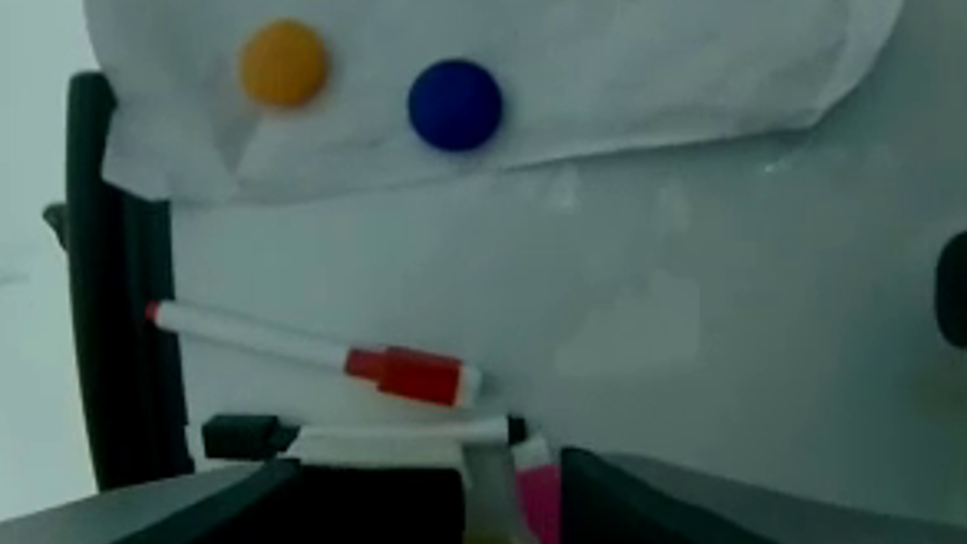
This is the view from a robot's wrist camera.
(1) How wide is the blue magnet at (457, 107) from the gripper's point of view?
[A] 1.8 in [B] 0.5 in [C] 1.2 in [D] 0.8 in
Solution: [C]
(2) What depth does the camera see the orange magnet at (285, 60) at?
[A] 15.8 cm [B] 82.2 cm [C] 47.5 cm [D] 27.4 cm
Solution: [A]
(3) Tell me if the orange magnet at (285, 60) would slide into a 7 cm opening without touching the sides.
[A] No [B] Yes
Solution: [B]
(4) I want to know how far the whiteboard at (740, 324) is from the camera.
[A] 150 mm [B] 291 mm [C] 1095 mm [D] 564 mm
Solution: [A]
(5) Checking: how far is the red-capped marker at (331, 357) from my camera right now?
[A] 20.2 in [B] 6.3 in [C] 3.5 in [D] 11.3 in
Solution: [B]
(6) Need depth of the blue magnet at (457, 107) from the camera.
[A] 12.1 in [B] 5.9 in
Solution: [B]
